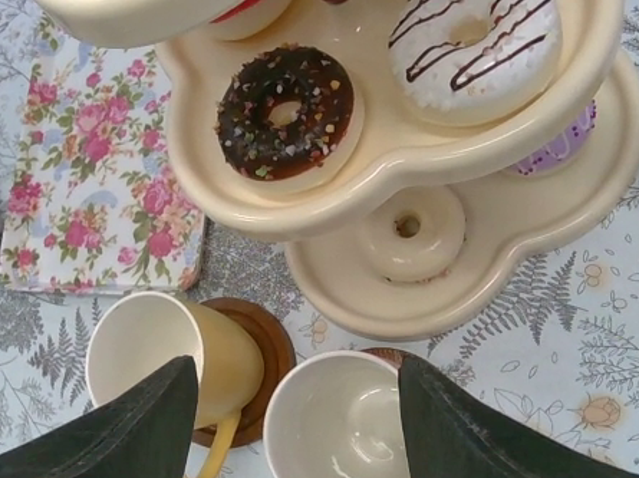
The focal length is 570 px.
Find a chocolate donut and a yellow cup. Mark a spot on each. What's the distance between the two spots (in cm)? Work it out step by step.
Chocolate donut: pixel (267, 152), depth ≈ 24.2 cm
Yellow cup: pixel (150, 329), depth ≈ 34.4 cm
Gap in the image plane ≈ 11.3 cm
Depth gap = 34.4 - 24.2 = 10.2 cm
Straight-line distance = √(gap in the image plane² + depth gap²) = √(11.3² + 10.2²) = 15.2 cm
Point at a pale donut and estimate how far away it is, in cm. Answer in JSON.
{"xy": [455, 82], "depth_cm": 21.4}
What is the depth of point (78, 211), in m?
0.50
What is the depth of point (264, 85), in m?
0.25
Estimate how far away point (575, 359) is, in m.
0.34
